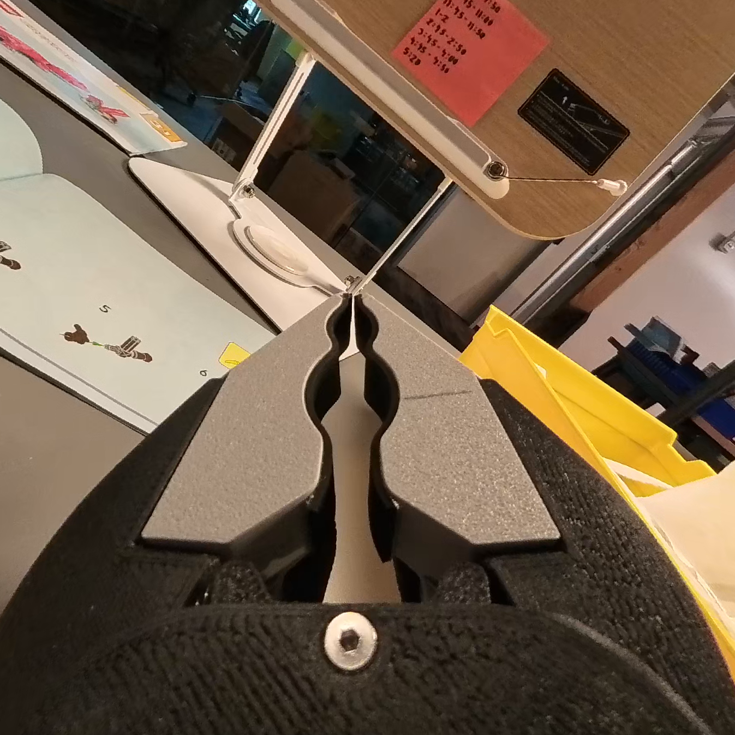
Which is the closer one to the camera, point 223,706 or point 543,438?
point 223,706

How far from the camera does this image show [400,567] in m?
0.212

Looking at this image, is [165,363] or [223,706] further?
[165,363]

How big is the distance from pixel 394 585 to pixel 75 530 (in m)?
0.167

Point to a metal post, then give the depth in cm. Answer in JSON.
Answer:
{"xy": [682, 175], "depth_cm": 246.3}

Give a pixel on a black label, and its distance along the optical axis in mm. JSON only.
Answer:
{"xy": [573, 122], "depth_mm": 298}

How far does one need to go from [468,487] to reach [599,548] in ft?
0.064

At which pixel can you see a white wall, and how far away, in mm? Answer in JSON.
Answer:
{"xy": [682, 294], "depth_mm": 4499}

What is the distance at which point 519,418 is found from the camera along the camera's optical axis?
87 mm

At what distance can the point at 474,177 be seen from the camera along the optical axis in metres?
0.291

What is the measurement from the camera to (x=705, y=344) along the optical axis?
4740mm

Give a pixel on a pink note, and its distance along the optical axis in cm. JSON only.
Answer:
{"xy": [470, 45], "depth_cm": 29.3}

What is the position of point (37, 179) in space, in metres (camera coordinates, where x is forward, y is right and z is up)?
(0.224, -0.177, 0.101)

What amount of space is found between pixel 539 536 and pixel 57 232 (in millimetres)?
245

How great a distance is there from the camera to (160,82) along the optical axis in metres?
3.191

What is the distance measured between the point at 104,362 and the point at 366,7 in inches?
11.58

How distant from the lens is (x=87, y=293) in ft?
0.646

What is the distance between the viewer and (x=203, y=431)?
0.084 metres

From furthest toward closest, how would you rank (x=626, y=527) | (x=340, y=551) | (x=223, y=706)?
(x=340, y=551) > (x=626, y=527) > (x=223, y=706)

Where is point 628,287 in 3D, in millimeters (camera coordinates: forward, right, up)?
(4380, 2576, 808)

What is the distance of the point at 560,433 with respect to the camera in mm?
205
